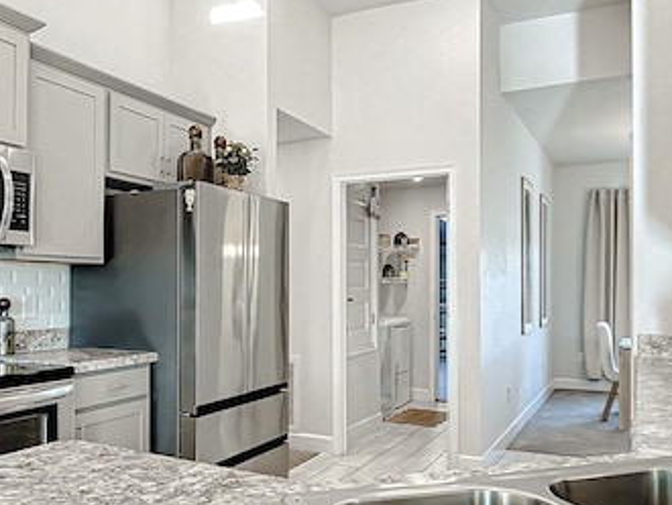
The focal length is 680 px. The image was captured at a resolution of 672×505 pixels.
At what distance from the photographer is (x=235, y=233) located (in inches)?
133

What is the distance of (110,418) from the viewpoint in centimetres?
291

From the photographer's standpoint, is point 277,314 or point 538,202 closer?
point 277,314

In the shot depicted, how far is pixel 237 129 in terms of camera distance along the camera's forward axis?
4197 mm

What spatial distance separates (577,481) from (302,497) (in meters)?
0.49

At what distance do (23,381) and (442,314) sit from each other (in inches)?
214

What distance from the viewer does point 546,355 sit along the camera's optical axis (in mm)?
7826

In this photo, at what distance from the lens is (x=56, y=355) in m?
3.10

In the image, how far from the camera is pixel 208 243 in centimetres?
318

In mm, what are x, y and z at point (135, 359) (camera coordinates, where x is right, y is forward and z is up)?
(-923, 3048, -491)

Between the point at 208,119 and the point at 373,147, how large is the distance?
4.33 feet

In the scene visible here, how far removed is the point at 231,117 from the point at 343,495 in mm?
3460

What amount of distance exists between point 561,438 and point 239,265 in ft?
11.7

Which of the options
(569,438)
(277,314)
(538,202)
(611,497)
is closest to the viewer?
(611,497)

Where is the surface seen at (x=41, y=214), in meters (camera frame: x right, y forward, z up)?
(-1.32, 2.98, 0.17)

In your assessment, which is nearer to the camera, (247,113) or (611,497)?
(611,497)

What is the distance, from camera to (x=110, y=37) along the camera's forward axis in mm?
3923

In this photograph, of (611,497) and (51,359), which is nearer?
(611,497)

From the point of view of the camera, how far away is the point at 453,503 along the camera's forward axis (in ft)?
3.59

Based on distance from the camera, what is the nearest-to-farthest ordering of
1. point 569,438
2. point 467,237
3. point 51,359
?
1. point 51,359
2. point 467,237
3. point 569,438

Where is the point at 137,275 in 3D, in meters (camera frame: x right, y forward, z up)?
(-0.97, 3.26, -0.12)

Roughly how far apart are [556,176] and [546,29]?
3588 mm

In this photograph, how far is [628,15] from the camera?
5.03 meters
